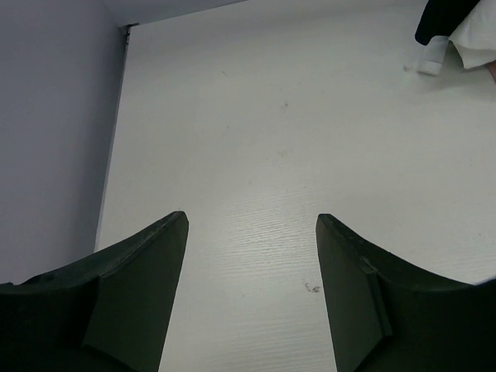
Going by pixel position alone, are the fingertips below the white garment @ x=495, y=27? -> yes
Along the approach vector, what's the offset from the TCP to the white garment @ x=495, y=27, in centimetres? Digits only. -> 30.0
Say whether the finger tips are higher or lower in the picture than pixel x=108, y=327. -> higher
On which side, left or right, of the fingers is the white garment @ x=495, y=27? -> right
